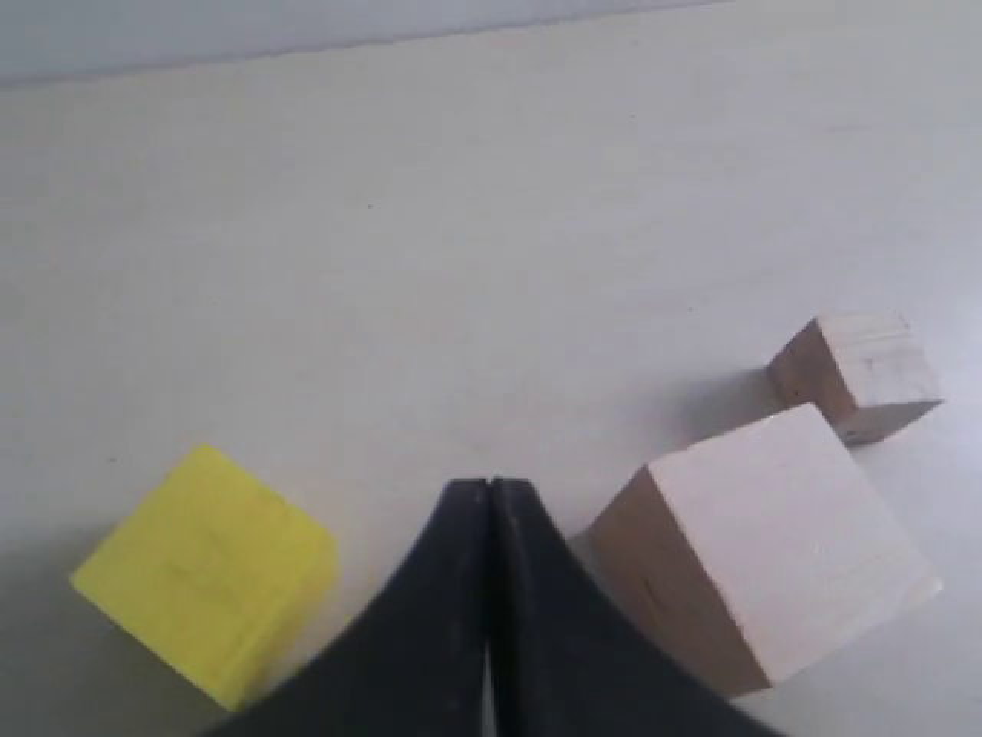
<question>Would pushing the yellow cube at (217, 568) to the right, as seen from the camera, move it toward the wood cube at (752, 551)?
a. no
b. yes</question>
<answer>b</answer>
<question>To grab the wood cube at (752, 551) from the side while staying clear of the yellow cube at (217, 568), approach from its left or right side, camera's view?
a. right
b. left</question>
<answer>a</answer>
